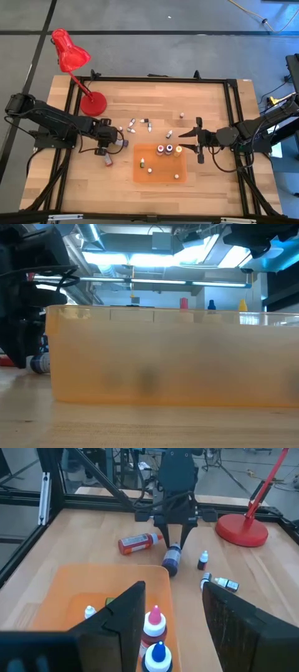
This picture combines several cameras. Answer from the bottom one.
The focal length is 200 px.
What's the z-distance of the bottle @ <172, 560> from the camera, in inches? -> 17.0 inches.
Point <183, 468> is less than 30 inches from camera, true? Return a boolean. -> True
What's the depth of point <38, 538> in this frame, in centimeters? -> 52.6 centimeters.
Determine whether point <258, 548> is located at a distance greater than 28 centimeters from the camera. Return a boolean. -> True
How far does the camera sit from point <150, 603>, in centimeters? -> 37.8 centimeters.
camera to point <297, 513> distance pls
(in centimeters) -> 277.0 centimeters.
